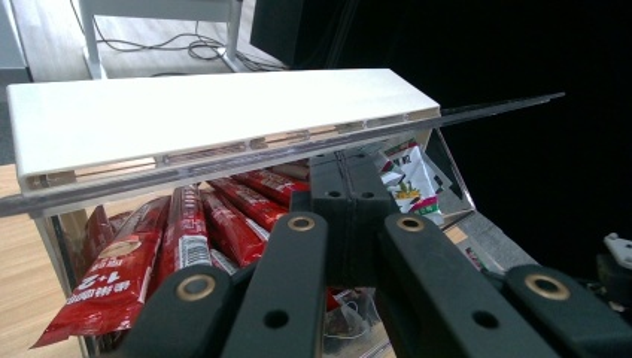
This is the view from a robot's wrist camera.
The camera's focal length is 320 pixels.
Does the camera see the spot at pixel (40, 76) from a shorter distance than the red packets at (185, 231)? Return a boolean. False
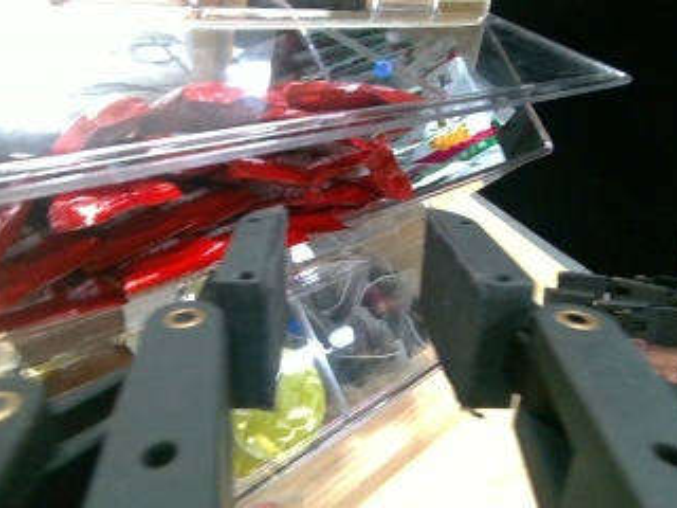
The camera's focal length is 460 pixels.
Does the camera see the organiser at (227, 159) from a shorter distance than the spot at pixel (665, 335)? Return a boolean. True
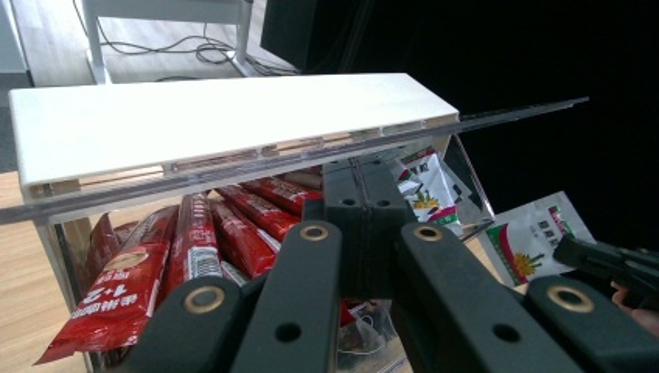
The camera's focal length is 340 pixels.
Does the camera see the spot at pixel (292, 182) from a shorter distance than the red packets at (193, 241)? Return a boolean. False
